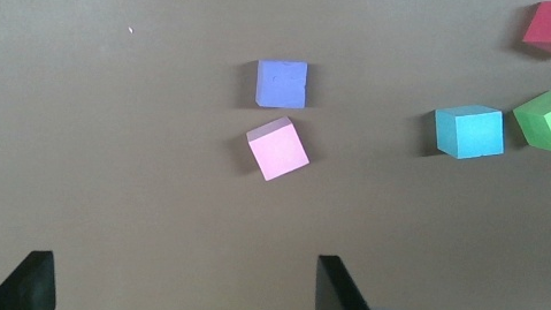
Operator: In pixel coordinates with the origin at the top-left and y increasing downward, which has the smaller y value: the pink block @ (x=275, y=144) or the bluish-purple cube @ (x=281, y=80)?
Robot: The bluish-purple cube
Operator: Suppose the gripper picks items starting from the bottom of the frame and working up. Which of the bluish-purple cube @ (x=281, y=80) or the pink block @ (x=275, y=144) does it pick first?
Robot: The pink block
